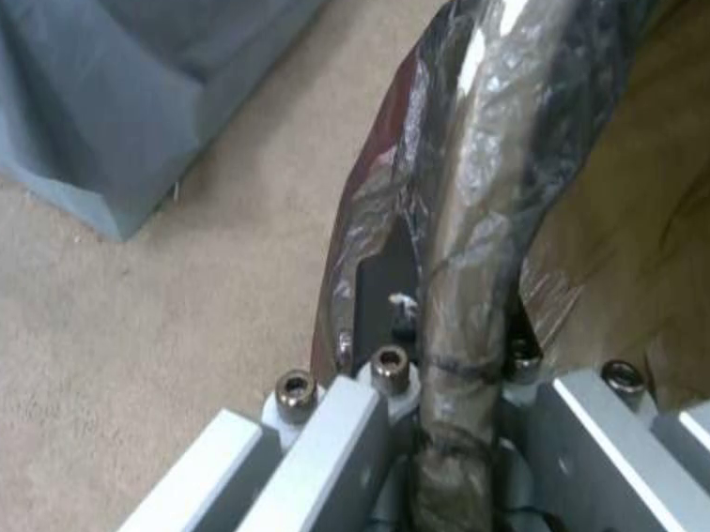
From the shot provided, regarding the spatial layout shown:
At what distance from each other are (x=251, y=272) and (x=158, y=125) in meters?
0.167

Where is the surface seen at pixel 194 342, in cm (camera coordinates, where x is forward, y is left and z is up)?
(48.8, 16.6, -6.0)

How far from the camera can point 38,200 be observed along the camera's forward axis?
0.573 metres

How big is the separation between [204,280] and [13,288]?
8.06 inches

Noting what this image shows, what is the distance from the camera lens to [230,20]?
0.495 meters

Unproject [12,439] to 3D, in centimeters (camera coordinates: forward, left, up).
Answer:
(43.4, 31.5, -12.0)

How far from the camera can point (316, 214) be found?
22.58 inches

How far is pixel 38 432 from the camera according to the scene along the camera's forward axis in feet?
1.439

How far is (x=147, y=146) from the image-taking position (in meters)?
0.418

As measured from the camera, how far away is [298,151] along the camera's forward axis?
622 millimetres

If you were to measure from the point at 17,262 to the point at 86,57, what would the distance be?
26.8 centimetres

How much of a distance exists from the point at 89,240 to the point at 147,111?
0.694 ft

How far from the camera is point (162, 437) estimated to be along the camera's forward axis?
0.440 metres

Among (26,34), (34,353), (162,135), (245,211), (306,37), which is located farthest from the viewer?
(306,37)

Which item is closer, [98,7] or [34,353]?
[98,7]

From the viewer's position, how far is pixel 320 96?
2.224 feet

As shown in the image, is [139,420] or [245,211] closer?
[139,420]

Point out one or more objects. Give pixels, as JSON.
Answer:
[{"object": "trash bin", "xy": [479, 146]}]
